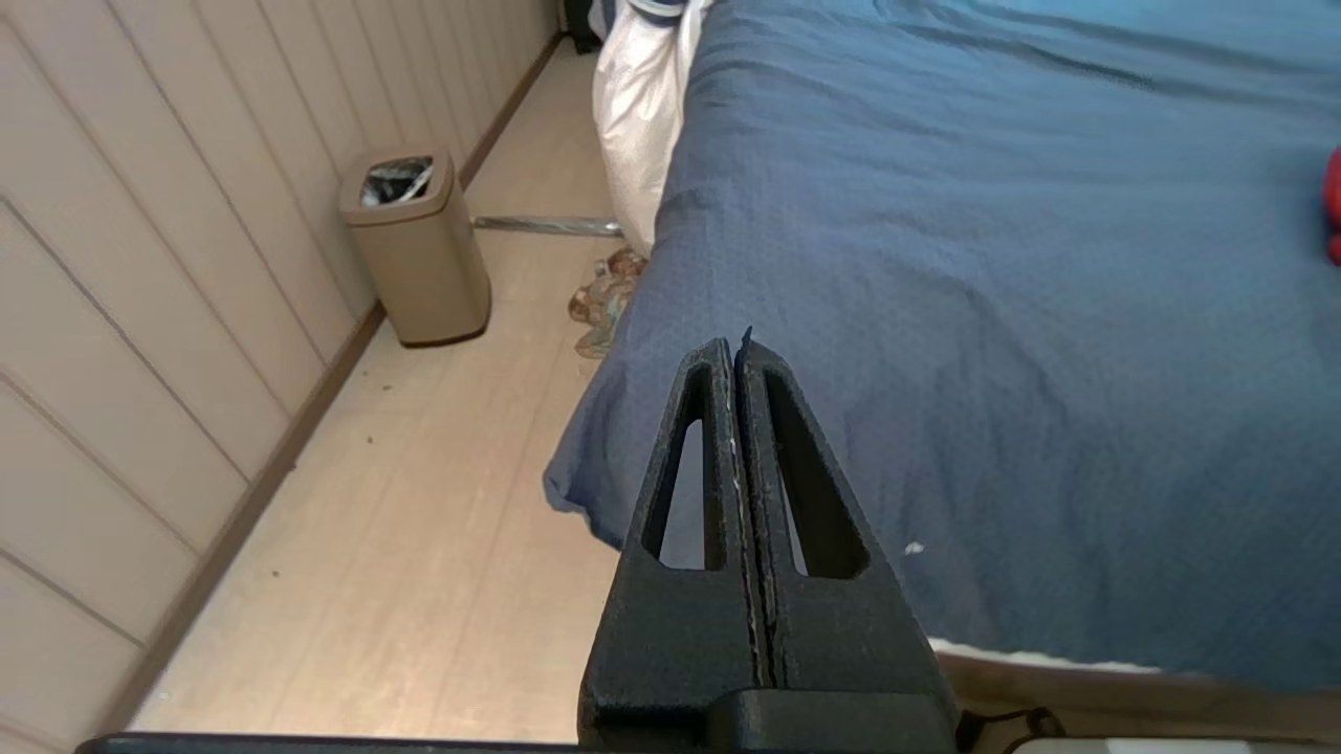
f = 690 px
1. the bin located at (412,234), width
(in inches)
About 6 in, judging by the image.
